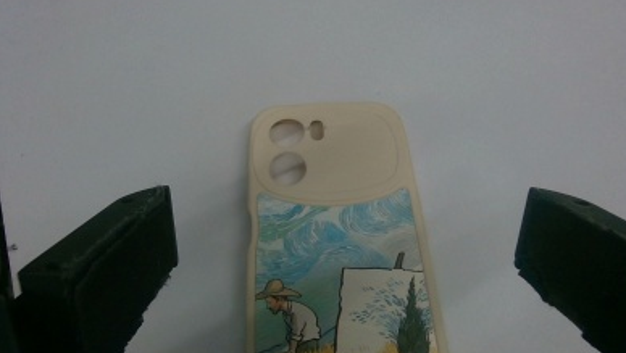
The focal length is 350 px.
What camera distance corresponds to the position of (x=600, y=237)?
0.07 m

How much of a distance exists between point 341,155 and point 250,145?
0.05 metres

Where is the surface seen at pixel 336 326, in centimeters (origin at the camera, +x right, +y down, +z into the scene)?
(1.0, 6.3, 14.7)

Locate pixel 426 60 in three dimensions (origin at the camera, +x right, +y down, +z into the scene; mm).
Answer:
(74, -76, 228)

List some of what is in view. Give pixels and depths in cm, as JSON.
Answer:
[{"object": "case", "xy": [339, 247], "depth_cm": 16.2}]

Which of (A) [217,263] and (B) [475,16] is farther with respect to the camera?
(B) [475,16]

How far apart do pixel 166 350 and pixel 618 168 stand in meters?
0.25

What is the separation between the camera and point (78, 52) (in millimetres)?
229

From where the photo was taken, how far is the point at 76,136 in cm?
20.2

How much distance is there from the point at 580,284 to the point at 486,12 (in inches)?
9.22

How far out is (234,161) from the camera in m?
0.20

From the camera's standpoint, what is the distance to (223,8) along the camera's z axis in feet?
0.81

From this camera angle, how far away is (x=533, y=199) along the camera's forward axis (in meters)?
0.08

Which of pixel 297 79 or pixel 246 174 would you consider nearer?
pixel 246 174

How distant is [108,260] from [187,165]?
13.6 centimetres

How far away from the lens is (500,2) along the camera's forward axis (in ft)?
0.82

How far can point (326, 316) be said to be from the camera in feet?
0.49

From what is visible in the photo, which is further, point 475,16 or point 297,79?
point 475,16
